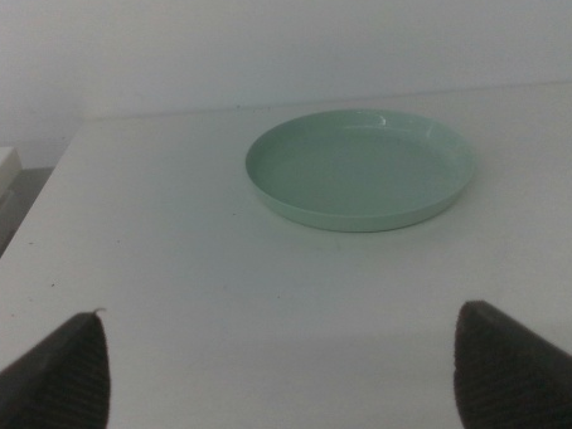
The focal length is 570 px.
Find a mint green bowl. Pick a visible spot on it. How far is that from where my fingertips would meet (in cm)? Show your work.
Where the fingertips would meet: pixel (287, 342), depth ≈ 11.9 cm
Mint green bowl: pixel (357, 170), depth ≈ 48.0 cm
Forward = object depth − fingertip depth = 48.0 − 11.9 = 36.1 cm
Right of the fingertips ≈ 7.0 cm
Down from the fingertips ≈ -5.8 cm
Straight-line distance = √(forward² + right² + down²) = √(36.1² + 7.0² + (-5.8)²) = 37.2 cm
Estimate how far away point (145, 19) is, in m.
0.573
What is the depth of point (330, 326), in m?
0.330
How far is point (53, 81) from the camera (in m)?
0.606
